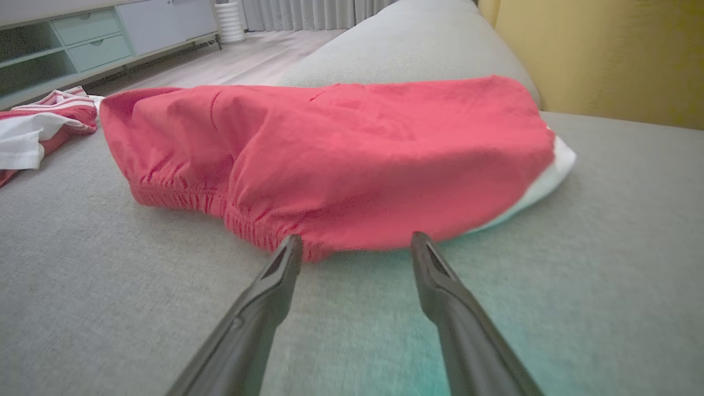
the spot at (395, 282) camera depth = 14.0 cm
camera-to-spot at (146, 99) distance = 19.0 cm
depth at the spot at (643, 134) = 24.9 cm
the spot at (323, 23) depth estimate = 325.7 cm
camera range to the spot at (455, 300) = 7.6 cm
the spot at (122, 306) distance from lens = 14.5 cm
lens-to-spot at (203, 17) distance = 241.4 cm
